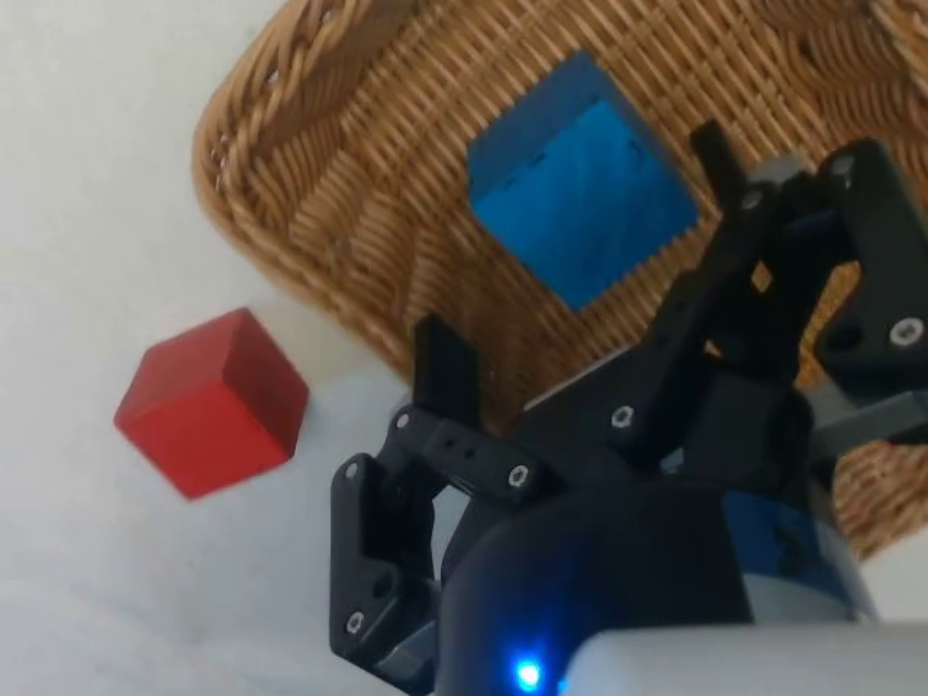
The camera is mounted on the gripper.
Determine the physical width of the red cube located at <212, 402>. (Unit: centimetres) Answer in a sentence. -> The width of the red cube located at <212, 402> is 6.6 centimetres.
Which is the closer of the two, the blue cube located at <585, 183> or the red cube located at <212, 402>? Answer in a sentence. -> Out of the blue cube located at <585, 183> and the red cube located at <212, 402>, closest to the camera is the blue cube.
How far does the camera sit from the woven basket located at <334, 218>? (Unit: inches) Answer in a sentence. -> From the viewpoint of this photo, the woven basket located at <334, 218> is 11.5 inches away.
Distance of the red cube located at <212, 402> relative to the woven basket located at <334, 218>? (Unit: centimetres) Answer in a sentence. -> The red cube located at <212, 402> lies at a distance from the woven basket located at <334, 218> of about 8.6 centimetres.
